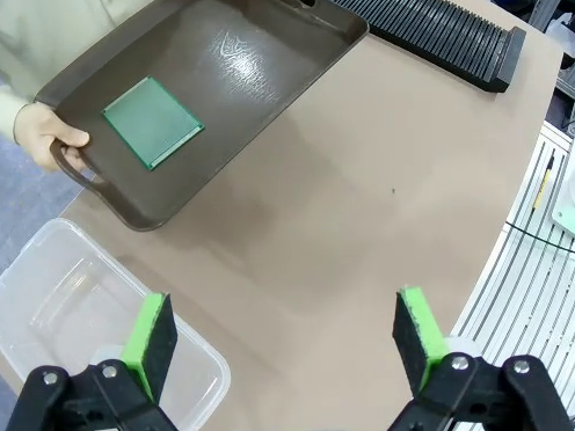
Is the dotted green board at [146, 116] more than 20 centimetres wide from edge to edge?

No

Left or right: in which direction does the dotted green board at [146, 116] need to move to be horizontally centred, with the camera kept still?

Right

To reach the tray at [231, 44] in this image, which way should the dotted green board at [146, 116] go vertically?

Up

